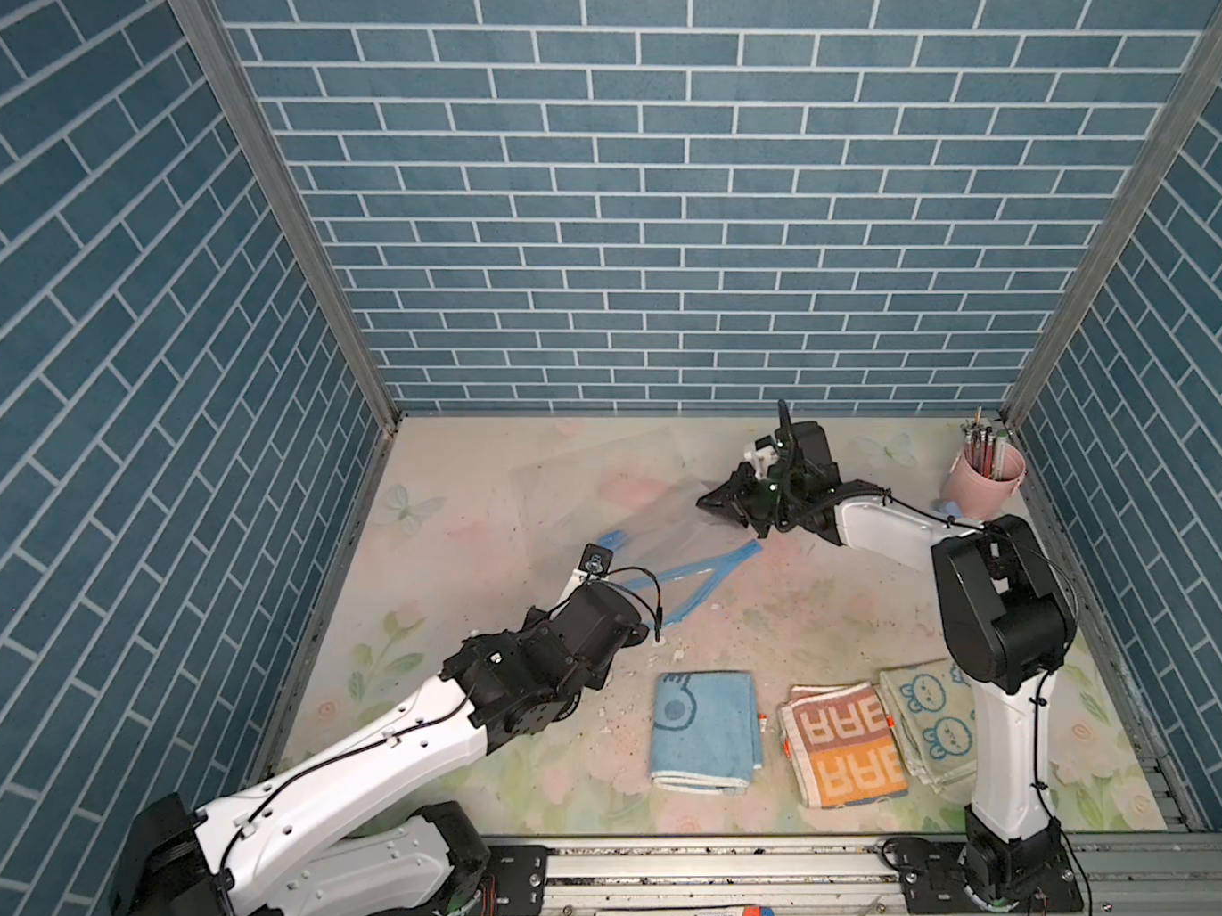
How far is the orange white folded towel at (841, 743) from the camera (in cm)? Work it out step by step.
True size: about 14.2 cm
Endpoints: (787, 752), (895, 734)
Size in the image = sqrt((895 - 787)^2 + (752 - 734)^2) = 109 px
Focal length: about 660 px
Depth = focal length * true size / size in the image = 660 * 14.2 / 109 = 86.0 cm
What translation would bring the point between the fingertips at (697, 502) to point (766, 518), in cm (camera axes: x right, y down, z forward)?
9.2, 1.8, -8.8
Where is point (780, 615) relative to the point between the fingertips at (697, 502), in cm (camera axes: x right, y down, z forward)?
12.3, 16.8, -0.2
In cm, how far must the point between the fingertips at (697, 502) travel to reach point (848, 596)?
27.4
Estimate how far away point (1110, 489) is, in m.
1.008
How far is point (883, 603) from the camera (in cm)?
100.4
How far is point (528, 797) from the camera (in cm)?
81.4
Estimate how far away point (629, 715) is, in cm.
87.9
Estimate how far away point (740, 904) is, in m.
0.734
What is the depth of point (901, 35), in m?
0.789
